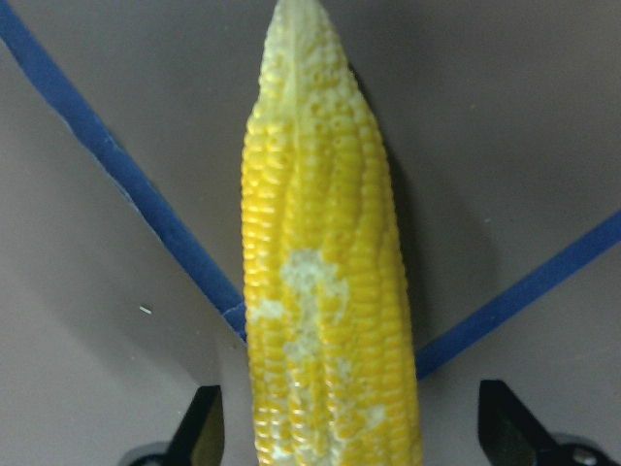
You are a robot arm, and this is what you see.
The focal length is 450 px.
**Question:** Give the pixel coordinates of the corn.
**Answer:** <326, 290>

